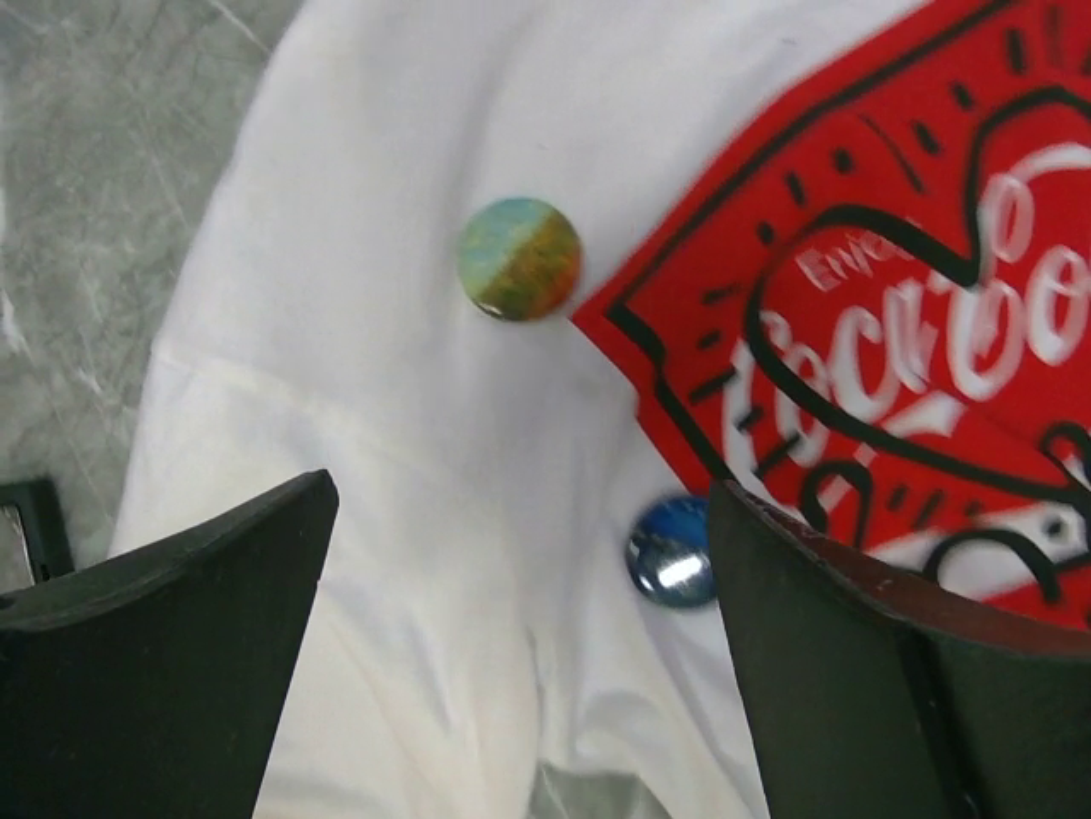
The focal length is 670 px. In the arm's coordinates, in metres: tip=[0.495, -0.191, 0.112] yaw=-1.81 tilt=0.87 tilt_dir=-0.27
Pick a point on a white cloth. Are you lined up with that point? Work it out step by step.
White cloth: at (483, 640)
Spot straight below the gripper: (520, 458)
Error right in the picture ~ -0.013 m
Error up in the picture ~ -0.067 m
Picture right, in the arm's axes = (cos(yaw), sin(yaw)) = (cos(-1.81), sin(-1.81)) = (-0.237, -0.972)
Picture up, in the arm's axes = (-sin(yaw), cos(yaw)) = (0.972, -0.237)
Move = error right * picture right + error up * picture up = -0.013 * (-0.237, -0.972) + (-0.067) * (0.972, -0.237) = (-0.062, 0.029) m
Target = tip + move = (0.495, -0.191) + (-0.062, 0.029) = (0.433, -0.162) m
Length of the move = sqrt((-0.062)**2 + 0.029**2) = 0.068 m
Lined up (within 0.02 m)? 0.068 >= 0.02, so no
